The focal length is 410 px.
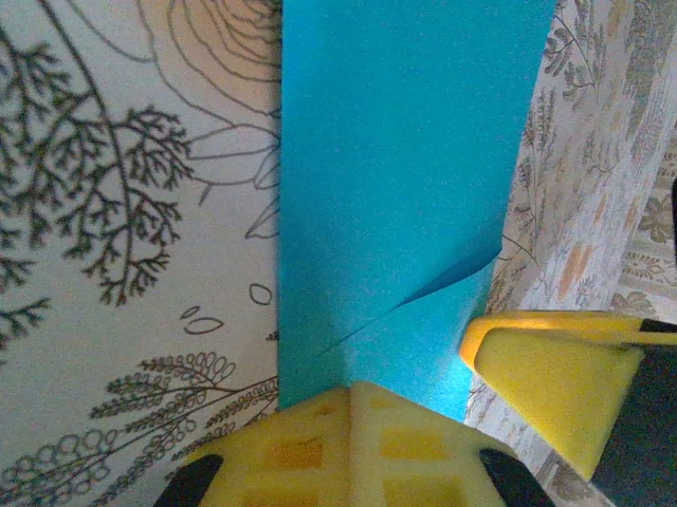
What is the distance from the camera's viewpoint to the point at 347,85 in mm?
66

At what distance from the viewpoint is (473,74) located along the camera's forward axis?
95mm

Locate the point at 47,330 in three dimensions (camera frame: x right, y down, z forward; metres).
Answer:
(-0.032, 0.008, 0.044)

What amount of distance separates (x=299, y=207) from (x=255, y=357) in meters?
0.026

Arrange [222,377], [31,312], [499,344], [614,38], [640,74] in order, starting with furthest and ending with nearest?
[640,74] > [614,38] > [499,344] > [222,377] > [31,312]

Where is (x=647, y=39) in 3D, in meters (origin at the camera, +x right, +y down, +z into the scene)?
(0.175, -0.123, 0.234)

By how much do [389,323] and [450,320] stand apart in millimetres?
35

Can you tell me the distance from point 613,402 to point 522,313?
0.054 meters

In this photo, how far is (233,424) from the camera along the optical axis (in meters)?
0.070

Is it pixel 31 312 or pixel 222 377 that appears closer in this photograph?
pixel 31 312

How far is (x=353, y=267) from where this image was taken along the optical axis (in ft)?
0.268

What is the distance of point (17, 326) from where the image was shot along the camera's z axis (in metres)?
0.042

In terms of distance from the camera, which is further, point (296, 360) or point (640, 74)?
point (640, 74)

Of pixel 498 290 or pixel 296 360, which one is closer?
pixel 296 360

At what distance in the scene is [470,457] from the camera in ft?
0.200

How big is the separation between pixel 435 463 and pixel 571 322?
104 millimetres

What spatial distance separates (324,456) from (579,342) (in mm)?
79

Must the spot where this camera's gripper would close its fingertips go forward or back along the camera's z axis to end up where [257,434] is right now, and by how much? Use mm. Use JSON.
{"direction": "back", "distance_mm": 24}

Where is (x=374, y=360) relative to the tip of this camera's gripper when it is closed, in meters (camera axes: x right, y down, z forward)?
(0.006, -0.009, 0.005)

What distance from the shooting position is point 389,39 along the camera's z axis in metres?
0.070

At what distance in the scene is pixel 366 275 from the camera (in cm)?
8.6

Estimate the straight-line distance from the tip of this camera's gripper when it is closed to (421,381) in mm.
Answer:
37

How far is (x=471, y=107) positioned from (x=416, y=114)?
24mm

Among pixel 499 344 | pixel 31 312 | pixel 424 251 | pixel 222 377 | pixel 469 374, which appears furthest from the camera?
pixel 469 374

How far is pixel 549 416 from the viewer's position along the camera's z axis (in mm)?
108

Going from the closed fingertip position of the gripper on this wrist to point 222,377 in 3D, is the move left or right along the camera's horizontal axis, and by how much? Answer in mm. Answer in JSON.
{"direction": "left", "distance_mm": 21}

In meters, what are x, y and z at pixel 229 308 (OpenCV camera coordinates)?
(-0.017, 0.008, 0.062)
